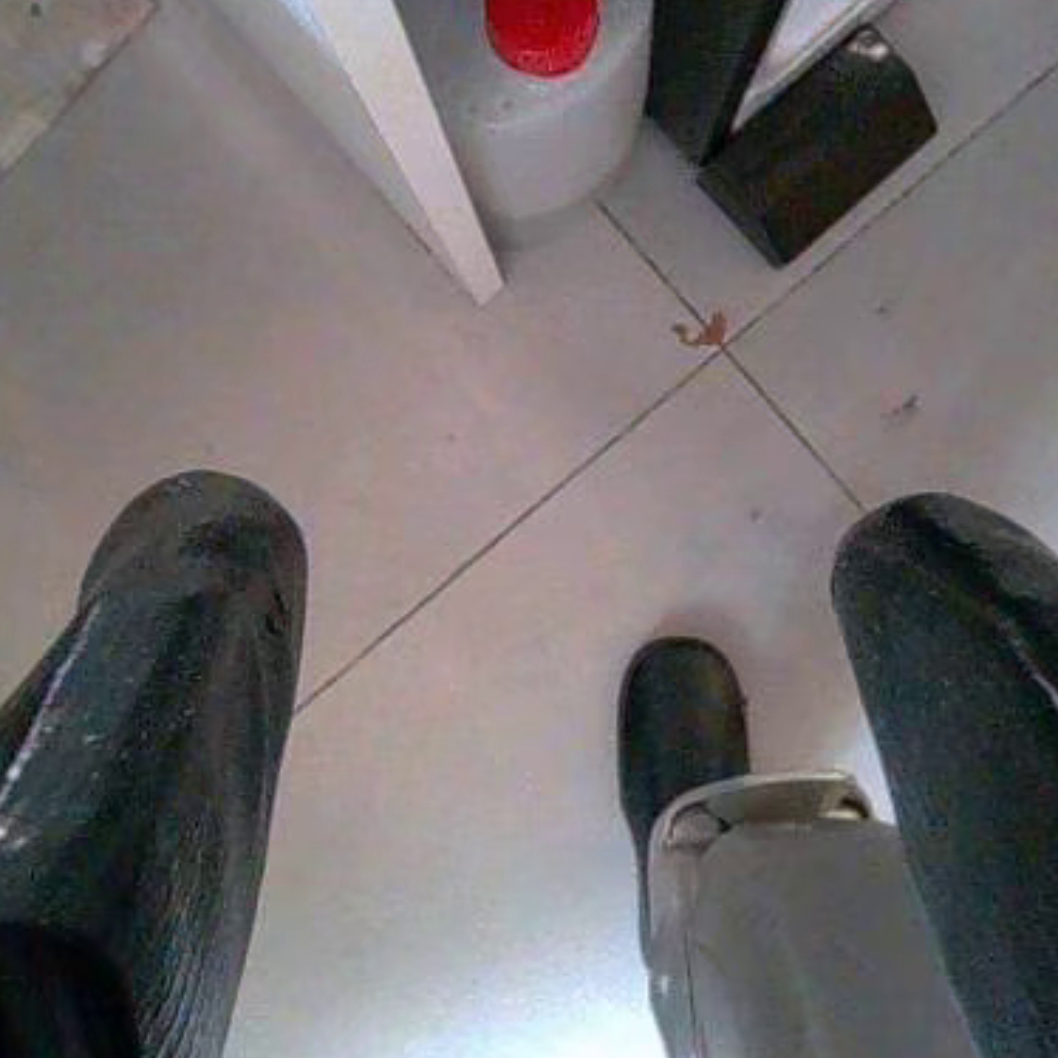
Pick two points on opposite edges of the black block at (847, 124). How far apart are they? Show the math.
Actual size: about 12.5 cm
Edges: (734, 225), (912, 67)
Size in pixels = sqrt((912 - 734)^2 + (225 - 67)^2) = 238 px
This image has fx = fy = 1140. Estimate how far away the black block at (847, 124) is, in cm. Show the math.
Depth = focal length * actual size / size in pixels = 1140 * 12.5 / 238 = 59.9 cm
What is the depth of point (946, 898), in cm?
8.6
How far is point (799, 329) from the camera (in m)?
0.646
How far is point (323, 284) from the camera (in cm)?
66.7
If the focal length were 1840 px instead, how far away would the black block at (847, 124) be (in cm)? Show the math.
Depth = focal length * actual size / size in pixels = 1840 * 12.5 / 238 = 96.6 cm
